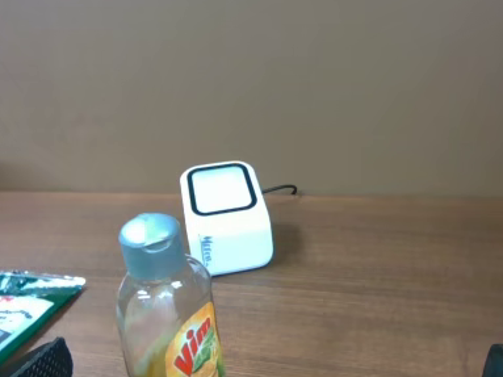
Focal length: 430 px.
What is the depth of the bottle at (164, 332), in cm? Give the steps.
Physical size ≈ 5.3 cm
Opposite edges: (121, 340), (216, 323)
Size in the image = √((216 - 121)² + (340 - 323)²) = 97 px
Distance = focal length · physical size / size in the image = 430 · 5.3 / 97 = 23.5 cm
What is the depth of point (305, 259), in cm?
48.3
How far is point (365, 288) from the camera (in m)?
0.427
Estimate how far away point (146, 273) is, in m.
0.221
